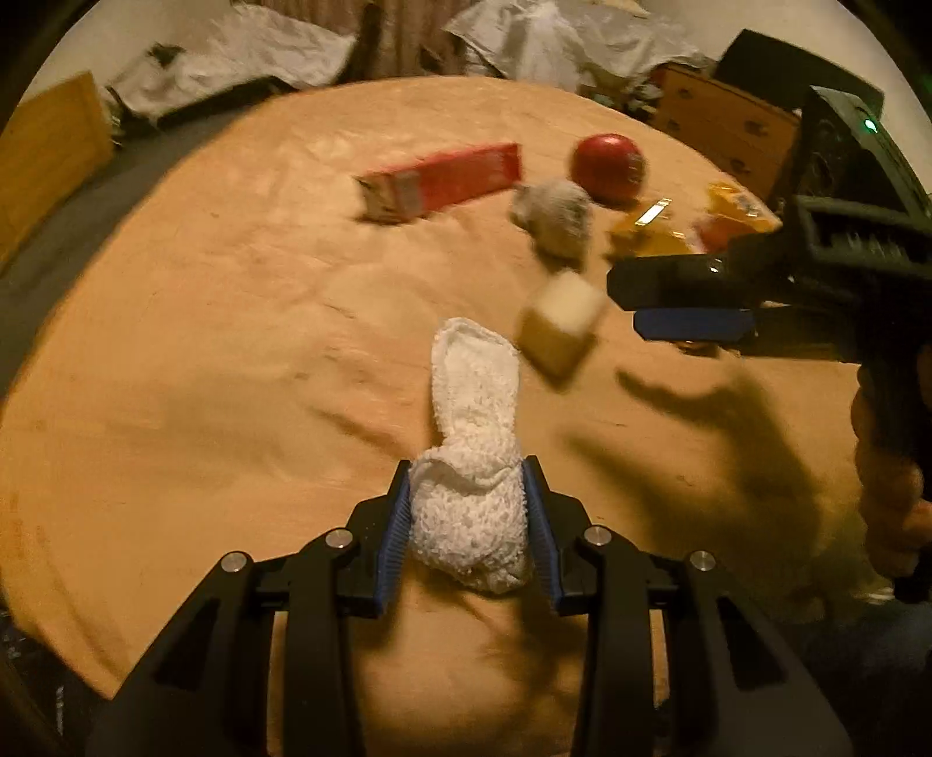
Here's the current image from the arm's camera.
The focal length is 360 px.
Query: How wide is the white fluffy cloth at 467,500 where the fingers would close on it?
Result: 3.3 centimeters
